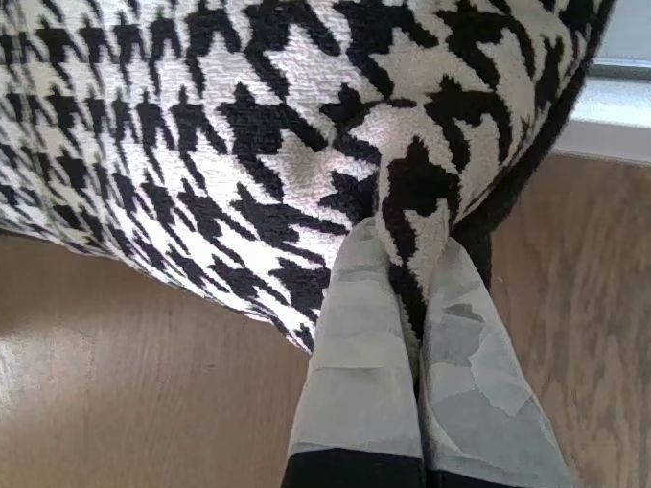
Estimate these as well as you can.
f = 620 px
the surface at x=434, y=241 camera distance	111 millimetres
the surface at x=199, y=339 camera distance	486 millimetres
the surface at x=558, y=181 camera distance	332 millimetres
